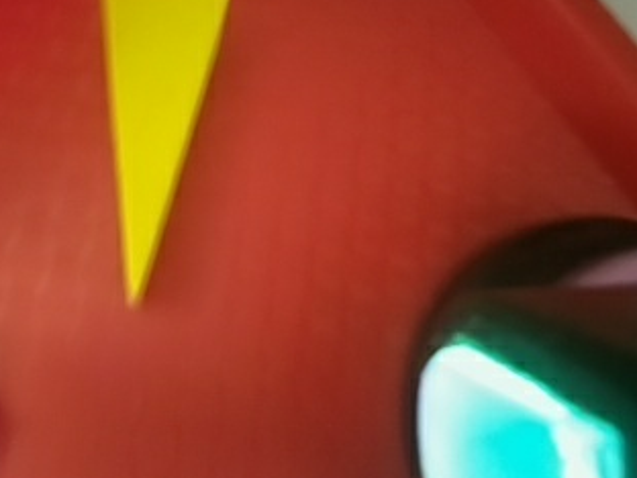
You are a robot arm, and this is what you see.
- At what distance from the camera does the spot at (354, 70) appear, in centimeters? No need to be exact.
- 16 centimeters
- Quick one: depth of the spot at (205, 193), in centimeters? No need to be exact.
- 15 centimeters
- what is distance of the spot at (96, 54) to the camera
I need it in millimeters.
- 145 millimeters
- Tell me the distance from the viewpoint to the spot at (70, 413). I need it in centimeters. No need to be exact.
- 14 centimeters
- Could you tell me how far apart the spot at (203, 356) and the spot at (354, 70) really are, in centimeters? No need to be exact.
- 7 centimeters
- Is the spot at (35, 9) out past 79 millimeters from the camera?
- yes
